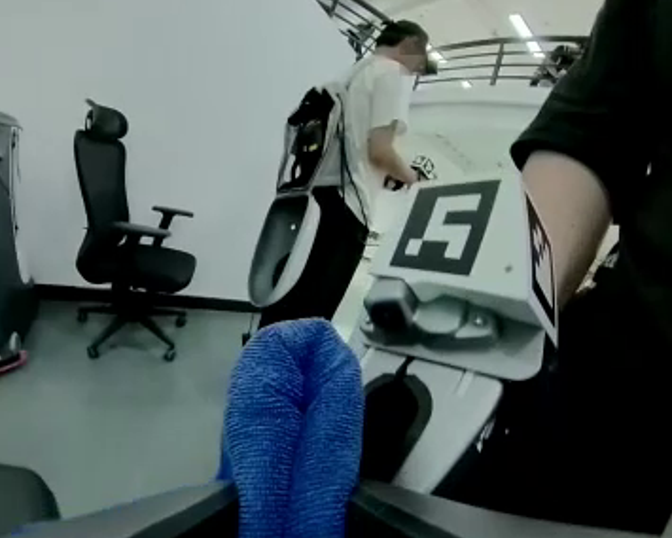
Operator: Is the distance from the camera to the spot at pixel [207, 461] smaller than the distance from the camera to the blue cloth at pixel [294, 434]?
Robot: No
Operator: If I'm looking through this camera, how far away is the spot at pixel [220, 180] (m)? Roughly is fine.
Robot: 1.73 m
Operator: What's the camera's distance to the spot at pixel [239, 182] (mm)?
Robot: 1809 mm
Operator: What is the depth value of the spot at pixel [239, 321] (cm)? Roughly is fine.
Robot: 192 cm
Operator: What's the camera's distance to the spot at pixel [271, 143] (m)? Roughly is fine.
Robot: 1.85 m
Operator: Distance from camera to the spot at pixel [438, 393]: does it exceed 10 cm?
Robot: Yes
